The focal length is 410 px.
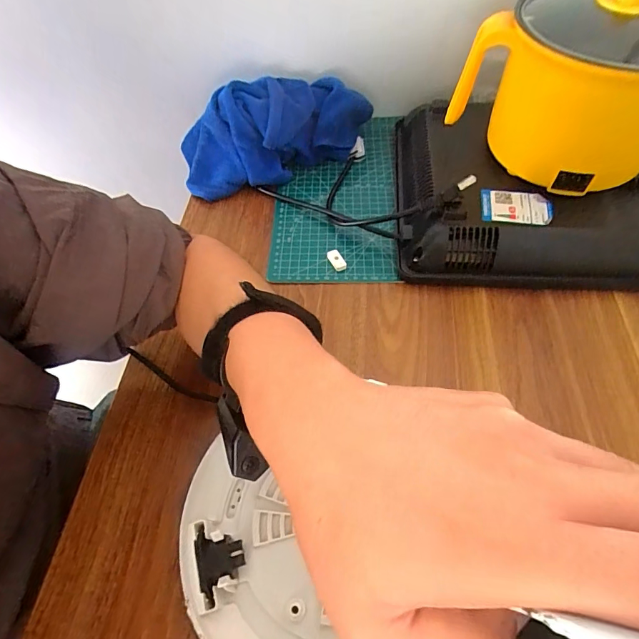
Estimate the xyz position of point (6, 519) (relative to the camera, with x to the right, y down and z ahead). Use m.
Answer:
(-0.207, 0.133, 0.268)

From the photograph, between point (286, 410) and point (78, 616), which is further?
point (78, 616)

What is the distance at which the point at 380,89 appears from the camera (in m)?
0.673

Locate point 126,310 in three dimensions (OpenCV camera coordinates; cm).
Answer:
(-12.7, -0.6, 26.6)

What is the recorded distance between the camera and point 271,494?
1.000ft

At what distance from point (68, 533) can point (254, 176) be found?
0.407 m

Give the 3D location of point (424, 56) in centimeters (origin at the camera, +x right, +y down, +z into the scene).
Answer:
(15.5, -38.6, 59.6)

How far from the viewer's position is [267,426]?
17.9 cm

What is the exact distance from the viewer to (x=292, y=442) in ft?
0.543

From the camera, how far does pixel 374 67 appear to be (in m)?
0.599

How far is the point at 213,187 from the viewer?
1.660 ft

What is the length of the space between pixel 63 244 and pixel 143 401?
0.172 metres

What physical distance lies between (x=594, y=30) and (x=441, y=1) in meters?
0.161

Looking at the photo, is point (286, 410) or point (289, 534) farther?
point (289, 534)

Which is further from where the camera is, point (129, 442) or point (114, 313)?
point (129, 442)

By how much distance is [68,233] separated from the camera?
0.243m

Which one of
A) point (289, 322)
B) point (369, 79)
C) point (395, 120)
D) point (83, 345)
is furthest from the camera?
point (369, 79)

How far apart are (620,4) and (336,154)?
29.9 centimetres

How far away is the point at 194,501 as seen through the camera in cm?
28.4

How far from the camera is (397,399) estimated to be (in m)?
0.164

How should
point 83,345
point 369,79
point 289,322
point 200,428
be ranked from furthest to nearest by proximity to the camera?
point 369,79 > point 200,428 > point 83,345 > point 289,322

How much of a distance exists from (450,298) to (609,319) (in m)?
0.149

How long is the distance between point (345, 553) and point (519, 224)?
1.174ft
